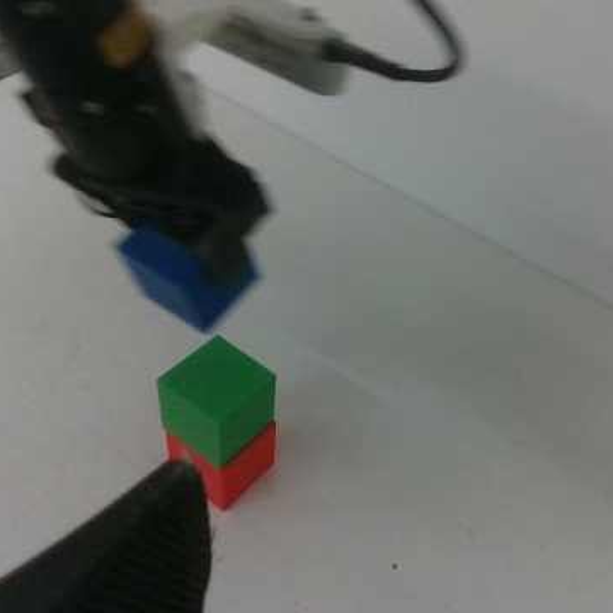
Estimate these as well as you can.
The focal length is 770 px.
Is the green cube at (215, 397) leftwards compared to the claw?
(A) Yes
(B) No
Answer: (A) Yes
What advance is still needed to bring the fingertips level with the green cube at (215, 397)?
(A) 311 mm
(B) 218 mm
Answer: (A) 311 mm
